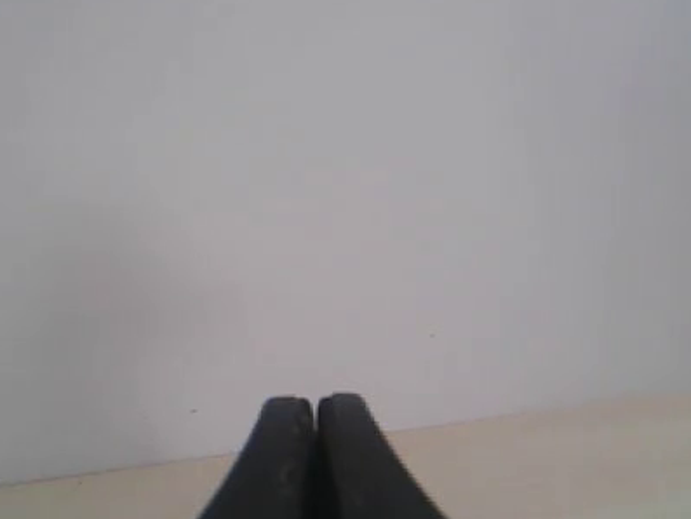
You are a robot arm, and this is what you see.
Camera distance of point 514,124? 66.7 centimeters or so.
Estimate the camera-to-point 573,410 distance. Approximately 75.4 centimeters.
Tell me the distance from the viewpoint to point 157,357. Close to 69.5 centimeters.
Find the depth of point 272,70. The depth is 63.0 centimeters.
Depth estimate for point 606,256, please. Close to 71.3 centimeters.
